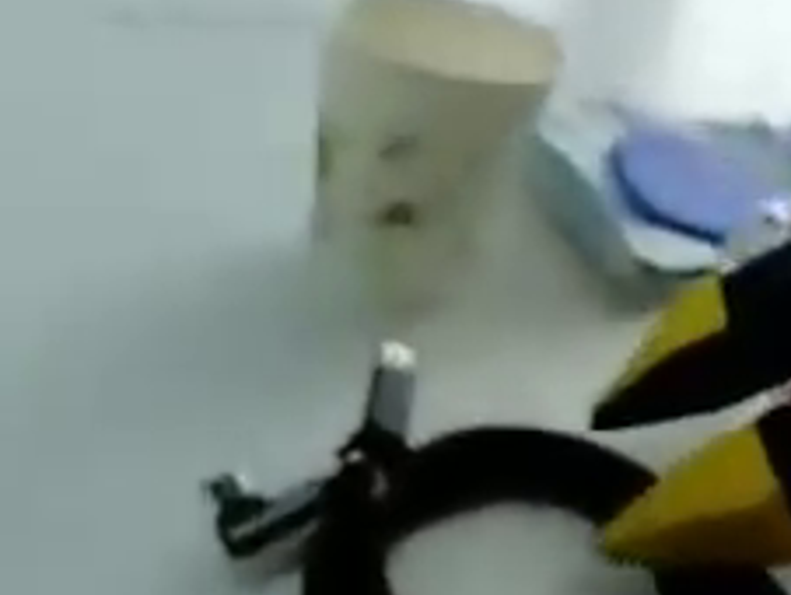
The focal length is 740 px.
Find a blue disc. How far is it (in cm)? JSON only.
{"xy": [691, 183], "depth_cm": 31.4}
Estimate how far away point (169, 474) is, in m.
0.159
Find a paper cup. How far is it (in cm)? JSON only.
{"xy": [435, 78], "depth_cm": 16.4}
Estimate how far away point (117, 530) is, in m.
0.144
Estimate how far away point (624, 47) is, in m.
0.501
